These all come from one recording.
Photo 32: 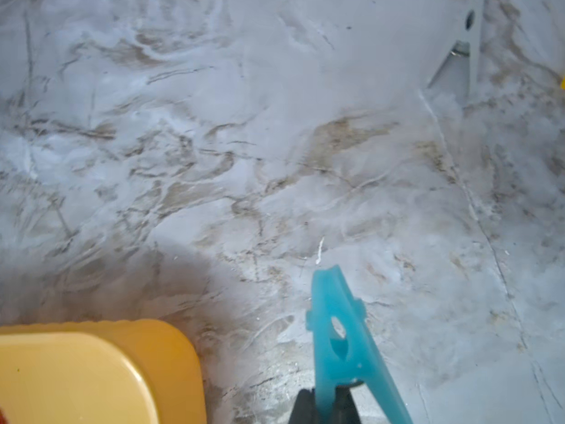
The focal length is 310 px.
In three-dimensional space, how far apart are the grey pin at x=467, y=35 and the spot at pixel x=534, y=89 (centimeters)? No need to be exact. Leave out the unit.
5
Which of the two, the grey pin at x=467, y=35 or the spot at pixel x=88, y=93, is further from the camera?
spot at pixel x=88, y=93
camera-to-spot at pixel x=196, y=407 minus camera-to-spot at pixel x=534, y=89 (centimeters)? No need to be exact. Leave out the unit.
4
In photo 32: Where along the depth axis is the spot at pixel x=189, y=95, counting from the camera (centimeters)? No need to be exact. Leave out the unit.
24
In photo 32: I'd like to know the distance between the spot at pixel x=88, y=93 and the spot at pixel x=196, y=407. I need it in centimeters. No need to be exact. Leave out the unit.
23
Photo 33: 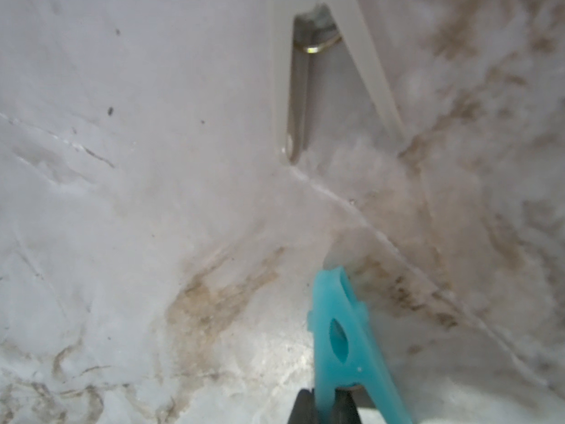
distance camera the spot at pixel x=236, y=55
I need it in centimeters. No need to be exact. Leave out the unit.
9
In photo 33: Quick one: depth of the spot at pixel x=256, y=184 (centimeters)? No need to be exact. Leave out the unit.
9
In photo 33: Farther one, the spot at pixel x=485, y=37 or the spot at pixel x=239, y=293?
spot at pixel x=239, y=293
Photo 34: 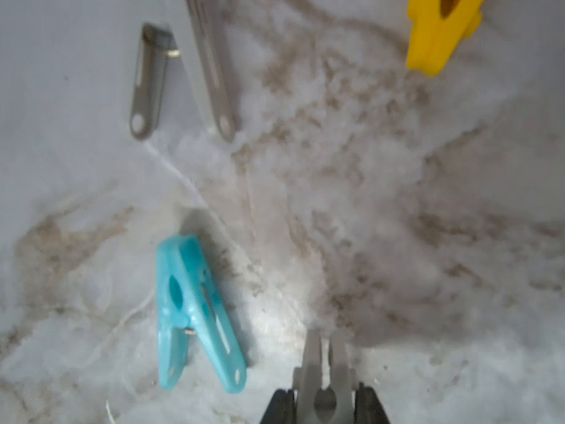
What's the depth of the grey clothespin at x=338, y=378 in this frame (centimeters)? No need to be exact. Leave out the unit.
9
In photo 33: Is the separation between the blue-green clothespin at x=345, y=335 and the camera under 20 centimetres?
yes
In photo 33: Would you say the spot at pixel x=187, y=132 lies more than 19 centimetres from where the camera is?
no
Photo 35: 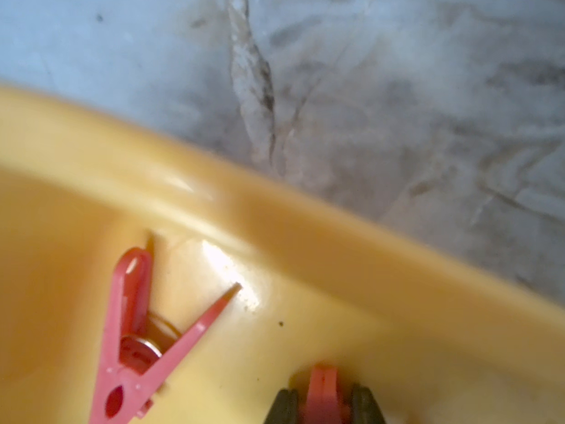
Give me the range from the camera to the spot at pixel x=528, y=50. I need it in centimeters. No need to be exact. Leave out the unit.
7
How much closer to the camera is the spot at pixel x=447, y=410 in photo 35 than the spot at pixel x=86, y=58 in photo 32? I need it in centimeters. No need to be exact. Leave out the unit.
18
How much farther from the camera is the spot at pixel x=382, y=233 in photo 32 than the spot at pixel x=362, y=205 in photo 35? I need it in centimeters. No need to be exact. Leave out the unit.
11
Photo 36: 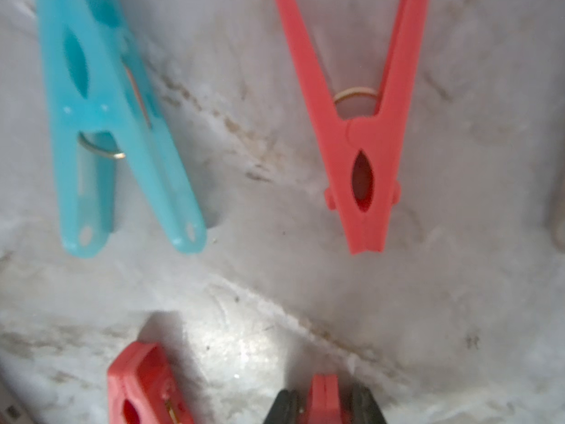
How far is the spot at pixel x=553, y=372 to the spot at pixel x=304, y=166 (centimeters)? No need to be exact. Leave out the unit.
9
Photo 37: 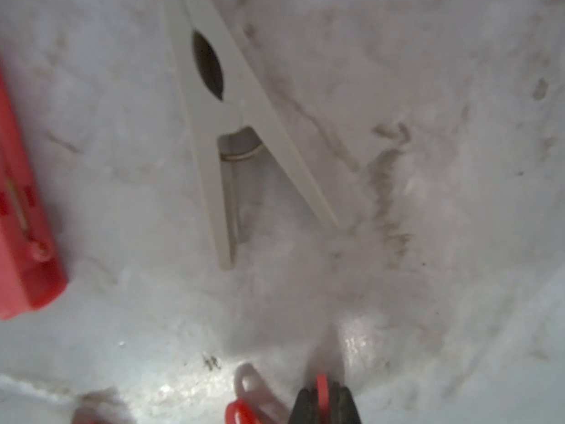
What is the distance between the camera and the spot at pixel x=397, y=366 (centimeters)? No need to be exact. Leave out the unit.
9
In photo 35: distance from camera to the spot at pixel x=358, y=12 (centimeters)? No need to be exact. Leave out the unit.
8
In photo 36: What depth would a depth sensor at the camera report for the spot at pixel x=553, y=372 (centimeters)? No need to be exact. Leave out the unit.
8
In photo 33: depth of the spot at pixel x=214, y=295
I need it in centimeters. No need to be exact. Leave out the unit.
11
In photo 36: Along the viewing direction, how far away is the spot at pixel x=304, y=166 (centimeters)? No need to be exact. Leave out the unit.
8
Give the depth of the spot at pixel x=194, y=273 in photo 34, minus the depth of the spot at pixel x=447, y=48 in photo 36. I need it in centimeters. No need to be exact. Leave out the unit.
4
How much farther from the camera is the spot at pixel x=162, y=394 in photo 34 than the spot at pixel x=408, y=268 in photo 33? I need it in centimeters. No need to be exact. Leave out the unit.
6
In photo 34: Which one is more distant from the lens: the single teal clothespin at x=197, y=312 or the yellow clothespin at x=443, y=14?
single teal clothespin
